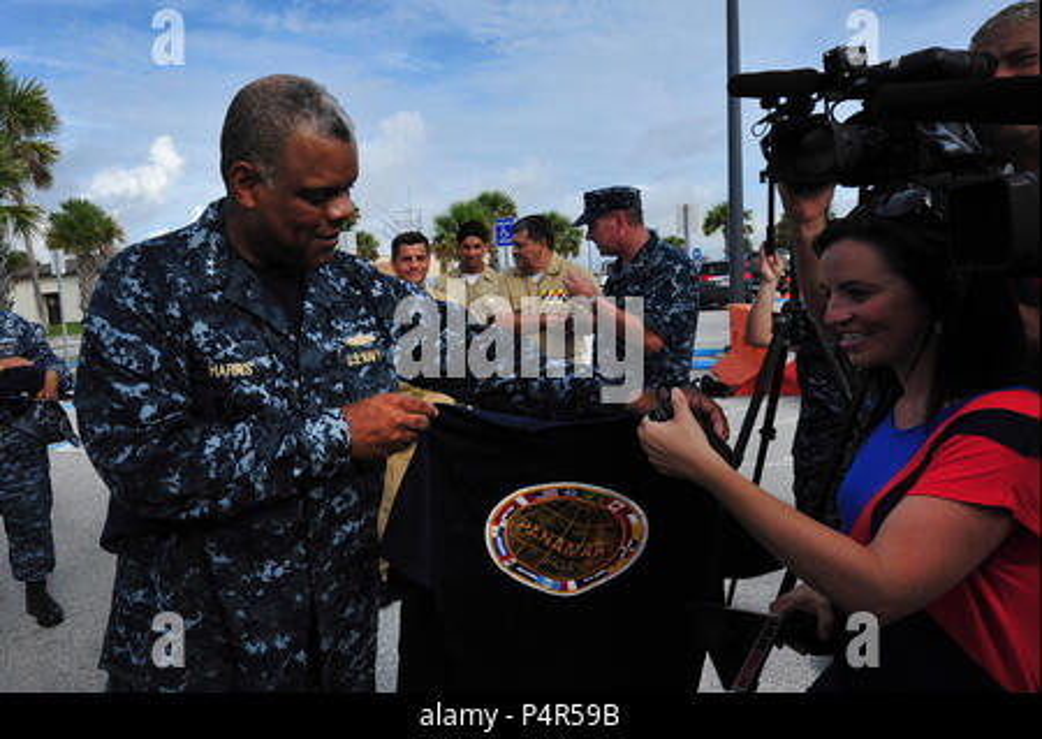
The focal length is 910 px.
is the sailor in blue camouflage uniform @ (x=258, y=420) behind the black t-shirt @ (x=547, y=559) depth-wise Nope
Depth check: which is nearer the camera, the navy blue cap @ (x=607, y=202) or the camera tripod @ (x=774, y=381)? I'd say the camera tripod.
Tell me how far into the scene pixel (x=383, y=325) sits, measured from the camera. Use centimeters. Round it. I'd estimate 162cm.
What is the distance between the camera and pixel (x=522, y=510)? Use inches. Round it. It's roughly 64in from the lens.
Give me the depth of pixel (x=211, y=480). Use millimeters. Around 1327mm.
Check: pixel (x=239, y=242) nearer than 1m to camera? Nope
